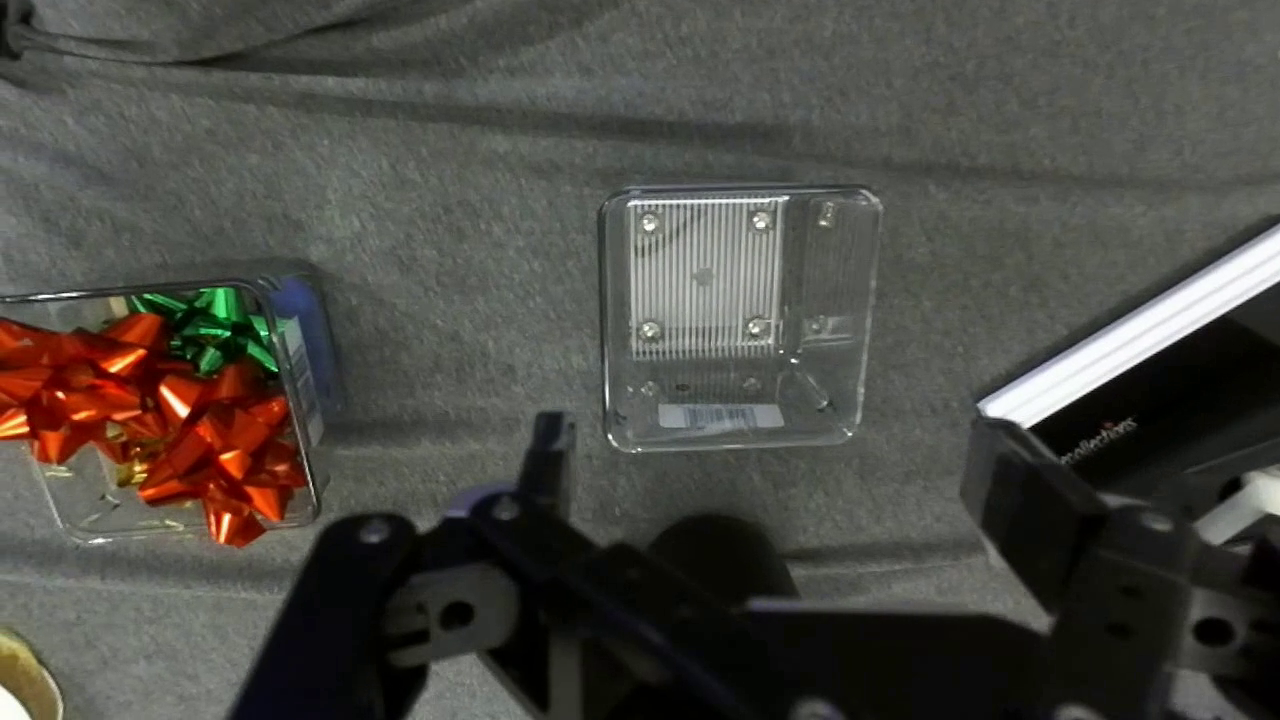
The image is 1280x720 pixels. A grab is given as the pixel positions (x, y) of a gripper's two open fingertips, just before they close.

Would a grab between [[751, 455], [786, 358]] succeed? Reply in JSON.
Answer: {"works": true}

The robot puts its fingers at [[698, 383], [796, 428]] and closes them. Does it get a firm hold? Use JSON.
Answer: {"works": false, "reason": "finger_hits_object"}

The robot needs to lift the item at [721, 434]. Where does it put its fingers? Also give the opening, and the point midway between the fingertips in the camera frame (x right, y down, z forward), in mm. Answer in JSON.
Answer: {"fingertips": [[737, 457], [760, 353]], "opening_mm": 51, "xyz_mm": [49, 19, 327]}

